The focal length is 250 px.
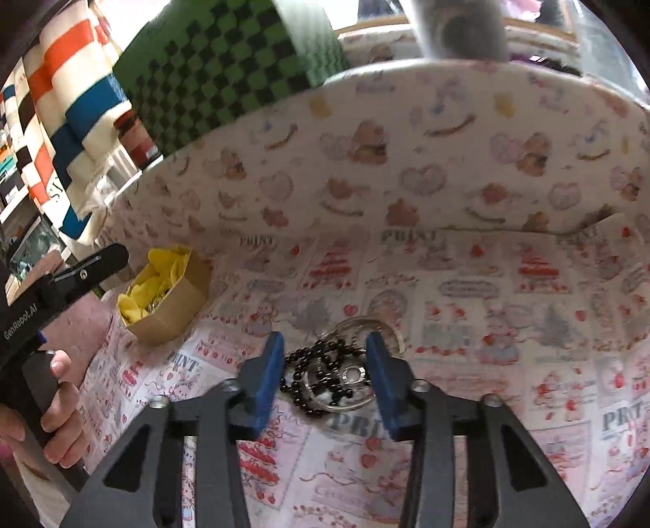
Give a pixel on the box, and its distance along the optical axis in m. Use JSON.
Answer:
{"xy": [175, 309], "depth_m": 0.216}

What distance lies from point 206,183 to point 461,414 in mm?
291

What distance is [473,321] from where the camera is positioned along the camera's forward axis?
0.448 feet

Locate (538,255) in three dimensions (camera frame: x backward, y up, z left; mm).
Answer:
(-149, 15, -175)

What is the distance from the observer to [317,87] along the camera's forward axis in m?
0.14

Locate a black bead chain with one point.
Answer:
(321, 374)

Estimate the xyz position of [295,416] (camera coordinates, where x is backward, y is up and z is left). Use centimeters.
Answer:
(-13.5, -8.8, 1.8)

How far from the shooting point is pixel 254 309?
208 millimetres

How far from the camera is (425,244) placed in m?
0.20

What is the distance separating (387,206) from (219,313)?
0.18m

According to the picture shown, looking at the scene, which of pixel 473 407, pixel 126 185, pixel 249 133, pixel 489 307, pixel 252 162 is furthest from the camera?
pixel 126 185

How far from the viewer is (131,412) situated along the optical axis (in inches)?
6.11

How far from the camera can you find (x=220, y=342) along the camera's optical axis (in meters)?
0.19

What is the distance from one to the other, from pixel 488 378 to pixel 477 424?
0.218ft

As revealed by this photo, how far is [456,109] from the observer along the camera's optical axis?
0.12 metres

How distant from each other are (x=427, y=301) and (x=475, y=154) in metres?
0.12

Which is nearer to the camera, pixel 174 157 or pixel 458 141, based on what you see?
pixel 458 141

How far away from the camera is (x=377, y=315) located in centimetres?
16.7

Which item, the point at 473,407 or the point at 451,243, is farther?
the point at 451,243
